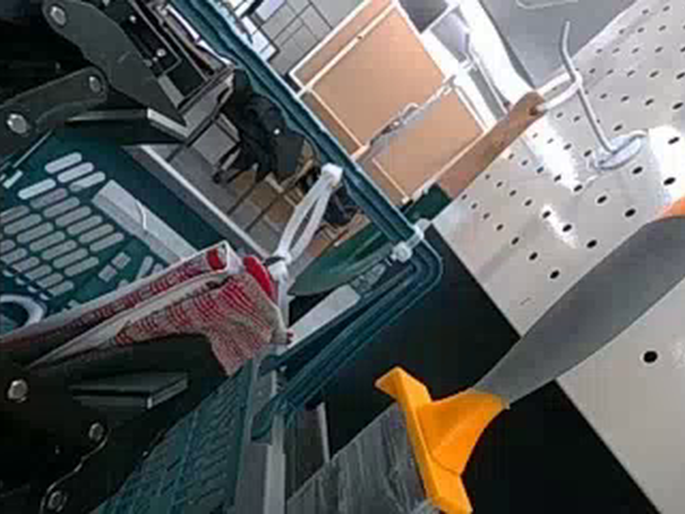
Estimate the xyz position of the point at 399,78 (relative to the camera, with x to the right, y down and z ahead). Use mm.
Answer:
(413, -1291, 3317)

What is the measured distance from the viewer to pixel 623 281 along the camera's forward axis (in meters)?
0.129

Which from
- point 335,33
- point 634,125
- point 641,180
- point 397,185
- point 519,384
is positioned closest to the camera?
point 519,384

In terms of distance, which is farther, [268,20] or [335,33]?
[268,20]

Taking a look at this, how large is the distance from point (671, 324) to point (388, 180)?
3453 mm

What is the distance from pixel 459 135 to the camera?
11.403ft

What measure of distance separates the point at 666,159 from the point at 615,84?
0.140m

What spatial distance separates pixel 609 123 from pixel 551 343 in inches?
11.29

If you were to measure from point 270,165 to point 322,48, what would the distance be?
37.32 inches

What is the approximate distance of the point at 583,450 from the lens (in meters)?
0.220

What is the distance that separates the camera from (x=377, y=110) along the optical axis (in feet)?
11.143

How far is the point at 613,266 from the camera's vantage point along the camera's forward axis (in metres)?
0.133

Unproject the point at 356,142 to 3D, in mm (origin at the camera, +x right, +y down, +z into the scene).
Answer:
(110, -856, 3474)

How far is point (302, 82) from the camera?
3.350m

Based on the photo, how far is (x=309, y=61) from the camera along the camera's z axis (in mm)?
3304

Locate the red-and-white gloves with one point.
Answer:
(193, 311)

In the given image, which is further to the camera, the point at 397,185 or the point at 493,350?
the point at 397,185

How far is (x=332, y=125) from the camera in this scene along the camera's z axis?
343.4cm
